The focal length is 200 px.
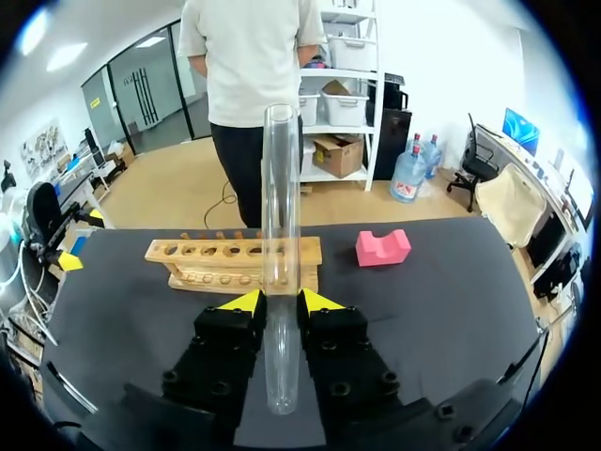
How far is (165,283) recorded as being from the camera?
28.6 centimetres

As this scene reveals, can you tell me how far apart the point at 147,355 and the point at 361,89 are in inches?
78.94

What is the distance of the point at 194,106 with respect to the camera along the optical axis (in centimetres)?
268.5

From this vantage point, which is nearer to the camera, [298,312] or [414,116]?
[298,312]

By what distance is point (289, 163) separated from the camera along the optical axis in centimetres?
11.7

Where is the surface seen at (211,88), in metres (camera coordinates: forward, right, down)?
(0.534, -0.259, -0.444)

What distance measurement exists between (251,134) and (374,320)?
64.3cm

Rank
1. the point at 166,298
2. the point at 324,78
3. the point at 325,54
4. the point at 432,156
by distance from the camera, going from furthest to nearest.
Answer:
the point at 432,156 > the point at 324,78 > the point at 325,54 > the point at 166,298

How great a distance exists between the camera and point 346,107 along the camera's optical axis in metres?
1.122

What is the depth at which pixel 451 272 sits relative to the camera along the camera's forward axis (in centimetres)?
25.4

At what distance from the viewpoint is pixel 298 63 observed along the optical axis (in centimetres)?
54.5

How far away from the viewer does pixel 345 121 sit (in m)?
1.213

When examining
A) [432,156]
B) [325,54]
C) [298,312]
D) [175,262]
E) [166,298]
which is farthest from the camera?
[432,156]

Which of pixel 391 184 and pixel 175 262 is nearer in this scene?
pixel 175 262

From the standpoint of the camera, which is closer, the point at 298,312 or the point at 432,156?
the point at 298,312

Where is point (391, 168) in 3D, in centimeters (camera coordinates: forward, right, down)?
(162.7, 96.0, -46.7)

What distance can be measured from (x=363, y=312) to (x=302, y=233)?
173 mm

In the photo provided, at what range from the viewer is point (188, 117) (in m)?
2.784

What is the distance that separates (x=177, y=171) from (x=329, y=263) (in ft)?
8.356

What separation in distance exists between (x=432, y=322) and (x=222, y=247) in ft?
1.037

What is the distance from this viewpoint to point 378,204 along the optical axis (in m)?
1.500

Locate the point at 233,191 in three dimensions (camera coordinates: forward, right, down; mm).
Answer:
(1815, -513, -261)

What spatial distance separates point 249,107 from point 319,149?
3.316 feet
